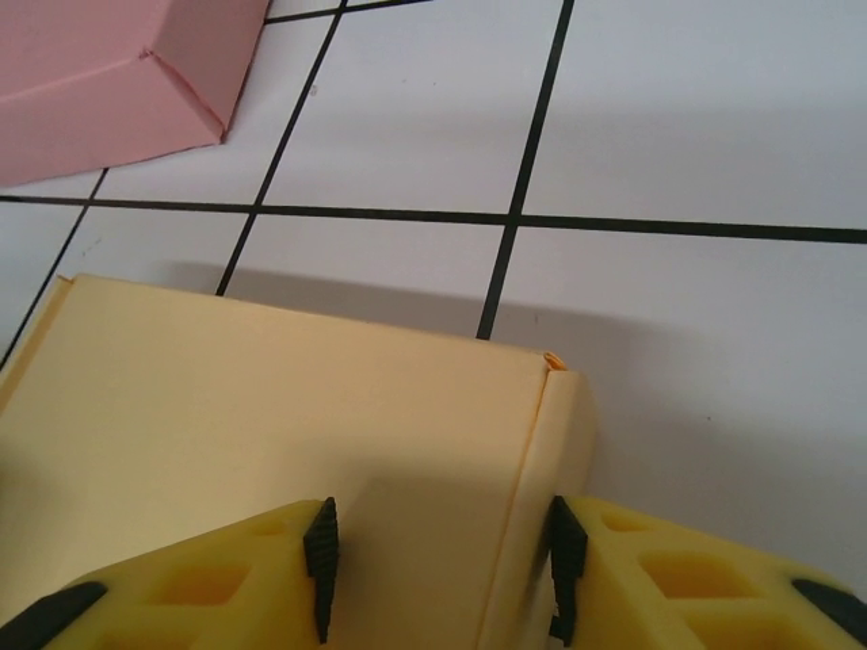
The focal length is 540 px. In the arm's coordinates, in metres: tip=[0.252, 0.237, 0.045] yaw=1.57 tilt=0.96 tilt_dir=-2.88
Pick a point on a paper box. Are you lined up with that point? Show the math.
Paper box: pixel (167, 416)
Spot straight below the gripper: (445, 528)
Offset right in the image ≈ -0.064 m
Offset up in the image ≈ 0.026 m
Image right, in the arm's axes = (cos(yaw), sin(yaw)) = (cos(1.57), sin(1.57)) = (0.001, 1.000)
Image up, in the arm's axes = (-sin(yaw), cos(yaw)) = (-1.000, 0.001)
Move = offset right · image right + offset up · image up = -0.064 · (0.001, 1.000) + 0.026 · (-1.000, 0.001) = (-0.026, -0.064) m
Target = tip + move = (0.252, 0.237) + (-0.026, -0.064) = (0.226, 0.173) m
Length of the move = √((-0.026)² + (-0.064)²) = 0.069 m
Lined up (within 0.02 m)? 0.069 ≥ 0.02, so no
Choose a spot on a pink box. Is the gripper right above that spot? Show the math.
Pink box: pixel (113, 81)
Spot straight below the gripper: (445, 528)
Offset right in the image ≈ -0.125 m
Offset up in the image ≈ 0.161 m
Image right, in the arm's axes = (cos(yaw), sin(yaw)) = (cos(1.57), sin(1.57)) = (0.001, 1.000)
Image up, in the arm's axes = (-sin(yaw), cos(yaw)) = (-1.000, 0.001)
Move = offset right · image right + offset up · image up = -0.125 · (0.001, 1.000) + 0.161 · (-1.000, 0.001) = (-0.161, -0.125) m
Target = tip + move = (0.252, 0.237) + (-0.161, -0.125) = (0.091, 0.112) m
Length of the move = √((-0.161)² + (-0.125)²) = 0.204 m
Lined up (within 0.02 m)? 0.204 ≥ 0.02, so no
